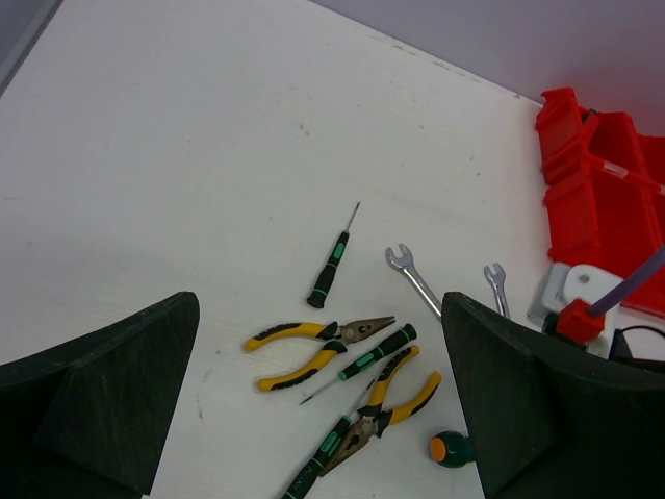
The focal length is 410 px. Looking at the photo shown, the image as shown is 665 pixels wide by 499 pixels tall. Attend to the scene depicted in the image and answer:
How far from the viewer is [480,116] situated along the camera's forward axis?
0.641 meters

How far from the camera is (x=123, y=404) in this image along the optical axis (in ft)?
0.321

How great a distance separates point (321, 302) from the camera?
420 mm

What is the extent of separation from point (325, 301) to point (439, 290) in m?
0.149

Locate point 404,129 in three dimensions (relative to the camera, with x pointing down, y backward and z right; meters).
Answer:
(-0.167, -0.570, 0.100)

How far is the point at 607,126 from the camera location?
0.665 m

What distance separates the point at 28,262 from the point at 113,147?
13.9 centimetres

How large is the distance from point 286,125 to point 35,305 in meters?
0.323

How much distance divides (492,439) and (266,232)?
36.2 cm

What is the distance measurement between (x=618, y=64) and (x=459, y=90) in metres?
0.245

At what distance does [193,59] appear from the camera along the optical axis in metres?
0.492

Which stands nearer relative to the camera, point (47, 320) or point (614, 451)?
point (614, 451)

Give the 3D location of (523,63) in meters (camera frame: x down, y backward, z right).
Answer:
(-0.298, -0.648, 0.306)

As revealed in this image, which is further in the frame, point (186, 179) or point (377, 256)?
point (377, 256)

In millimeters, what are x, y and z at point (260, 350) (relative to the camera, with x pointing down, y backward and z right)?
(98, -392, -69)

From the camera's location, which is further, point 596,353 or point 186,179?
point 186,179

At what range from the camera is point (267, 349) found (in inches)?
15.53

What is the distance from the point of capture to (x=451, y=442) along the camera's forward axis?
0.392 metres

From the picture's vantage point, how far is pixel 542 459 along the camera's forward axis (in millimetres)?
77

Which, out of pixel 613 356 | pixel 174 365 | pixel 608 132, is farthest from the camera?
pixel 608 132

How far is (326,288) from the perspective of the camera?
0.428m

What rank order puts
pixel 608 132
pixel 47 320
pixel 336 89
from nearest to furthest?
pixel 47 320 < pixel 336 89 < pixel 608 132

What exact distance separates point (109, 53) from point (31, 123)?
121 mm
